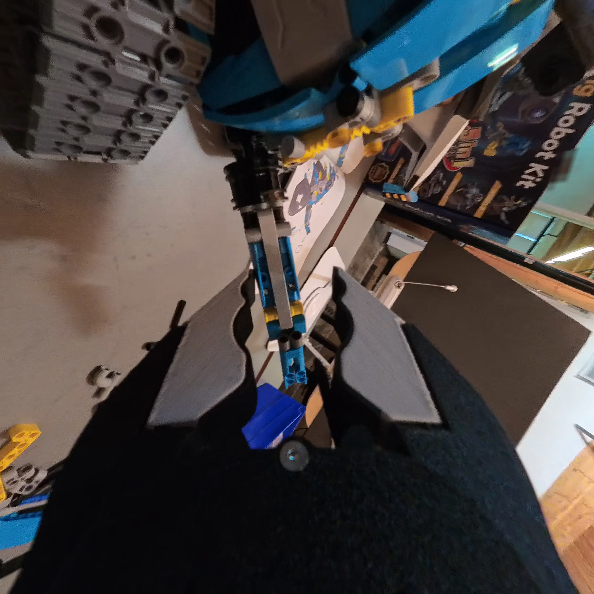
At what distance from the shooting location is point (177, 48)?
70mm

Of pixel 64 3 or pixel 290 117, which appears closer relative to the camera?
pixel 64 3

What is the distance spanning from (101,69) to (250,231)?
68 millimetres

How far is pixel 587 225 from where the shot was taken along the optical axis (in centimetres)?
285.8

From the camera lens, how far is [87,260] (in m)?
0.151

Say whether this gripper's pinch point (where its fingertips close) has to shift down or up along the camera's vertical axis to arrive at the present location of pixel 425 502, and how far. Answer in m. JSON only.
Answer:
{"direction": "down", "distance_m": 0.052}

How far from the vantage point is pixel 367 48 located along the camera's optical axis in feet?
0.195

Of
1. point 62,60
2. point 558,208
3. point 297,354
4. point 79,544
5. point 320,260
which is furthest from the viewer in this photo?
point 558,208

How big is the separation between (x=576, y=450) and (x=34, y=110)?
14.762ft

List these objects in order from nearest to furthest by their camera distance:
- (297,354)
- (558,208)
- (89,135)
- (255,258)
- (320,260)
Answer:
(89,135) < (255,258) < (297,354) < (320,260) < (558,208)

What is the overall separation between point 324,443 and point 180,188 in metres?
0.386

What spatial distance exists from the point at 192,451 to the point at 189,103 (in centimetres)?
18.5

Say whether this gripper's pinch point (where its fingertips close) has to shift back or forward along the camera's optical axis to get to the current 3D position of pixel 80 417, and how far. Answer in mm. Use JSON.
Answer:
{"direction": "forward", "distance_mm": 54}

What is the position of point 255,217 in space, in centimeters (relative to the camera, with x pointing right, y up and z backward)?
(-2.0, 3.8, -12.0)

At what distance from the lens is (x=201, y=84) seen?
0.094 m

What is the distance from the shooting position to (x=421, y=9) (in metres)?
0.052

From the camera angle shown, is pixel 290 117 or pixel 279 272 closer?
pixel 290 117

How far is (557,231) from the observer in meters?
3.700

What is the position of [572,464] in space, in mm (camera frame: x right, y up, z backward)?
(3059, -1862, -2770)

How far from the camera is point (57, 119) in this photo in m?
0.077

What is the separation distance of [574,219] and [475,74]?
4.337 metres

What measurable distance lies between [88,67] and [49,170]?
83 millimetres

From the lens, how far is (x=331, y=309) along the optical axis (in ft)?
6.894

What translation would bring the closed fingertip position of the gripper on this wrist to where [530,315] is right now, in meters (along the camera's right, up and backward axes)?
(0.357, -0.044, -0.228)

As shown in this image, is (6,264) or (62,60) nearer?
(62,60)

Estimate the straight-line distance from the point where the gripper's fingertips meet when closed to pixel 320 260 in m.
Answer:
0.292

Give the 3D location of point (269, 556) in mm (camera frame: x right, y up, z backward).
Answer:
(-4, -41, -39)
